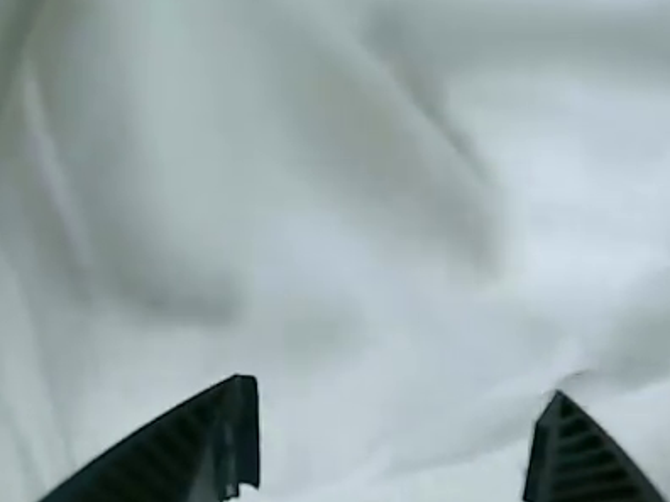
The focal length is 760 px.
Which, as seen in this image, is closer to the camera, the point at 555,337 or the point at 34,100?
the point at 34,100

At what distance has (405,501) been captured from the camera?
0.161 meters

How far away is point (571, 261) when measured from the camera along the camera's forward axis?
6.15 inches

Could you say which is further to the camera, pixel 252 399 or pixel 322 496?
pixel 322 496

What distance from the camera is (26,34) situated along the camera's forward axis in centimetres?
12.9

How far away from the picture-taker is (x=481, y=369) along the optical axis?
0.157 m

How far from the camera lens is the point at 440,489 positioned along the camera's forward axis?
162 mm

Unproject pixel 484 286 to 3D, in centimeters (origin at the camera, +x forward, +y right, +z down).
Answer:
(15.4, 3.0, 0.7)

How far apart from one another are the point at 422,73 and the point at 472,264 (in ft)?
0.125

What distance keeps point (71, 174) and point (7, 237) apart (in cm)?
1.6

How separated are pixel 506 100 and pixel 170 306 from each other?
2.93 inches

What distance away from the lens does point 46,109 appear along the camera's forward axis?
0.132m

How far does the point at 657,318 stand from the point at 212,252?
93 millimetres

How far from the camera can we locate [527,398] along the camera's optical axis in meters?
0.161

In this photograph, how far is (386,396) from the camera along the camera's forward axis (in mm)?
155

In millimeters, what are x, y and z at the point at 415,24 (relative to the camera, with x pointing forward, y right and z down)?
(141, 14, -41)

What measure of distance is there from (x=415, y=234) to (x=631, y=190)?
45 mm

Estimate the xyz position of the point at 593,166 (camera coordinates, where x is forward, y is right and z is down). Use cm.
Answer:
(15.3, 5.0, -1.6)

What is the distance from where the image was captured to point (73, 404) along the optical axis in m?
0.143

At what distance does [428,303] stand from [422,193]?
0.072 ft
